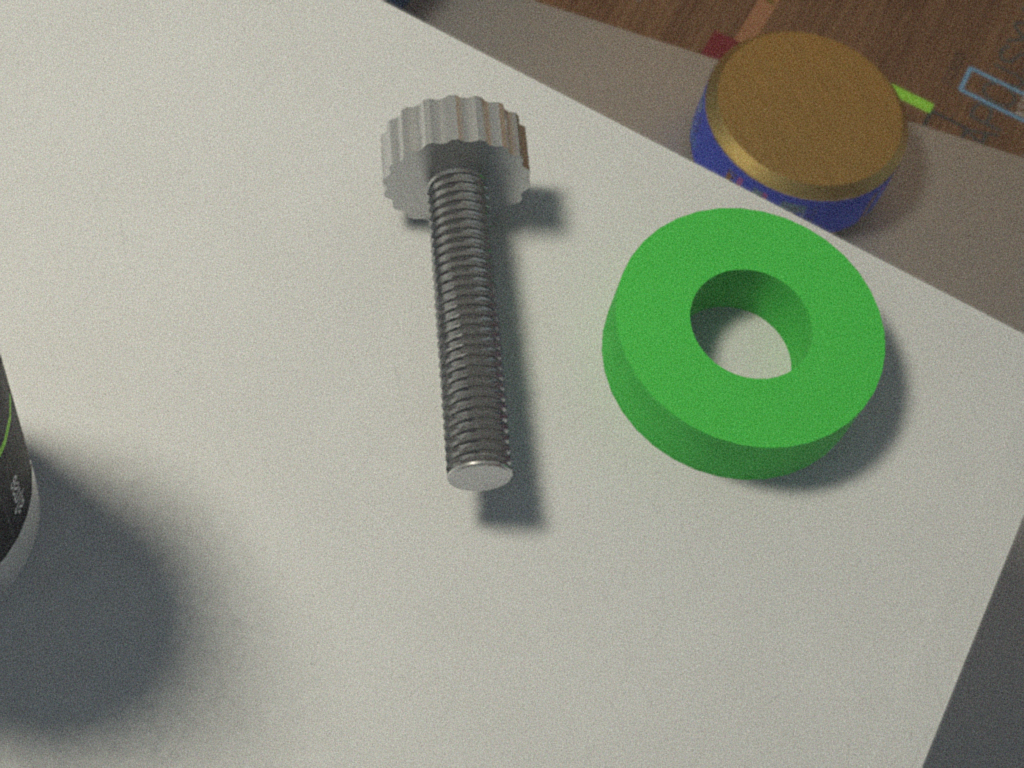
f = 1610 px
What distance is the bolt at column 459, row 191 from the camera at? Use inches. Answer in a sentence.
The depth is 15.9 in.
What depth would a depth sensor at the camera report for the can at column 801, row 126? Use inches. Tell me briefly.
Roughly 25.3 in from the viewpoint.
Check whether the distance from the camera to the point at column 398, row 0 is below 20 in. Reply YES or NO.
NO.
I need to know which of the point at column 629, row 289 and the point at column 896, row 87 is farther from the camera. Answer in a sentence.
I think the point at column 896, row 87.
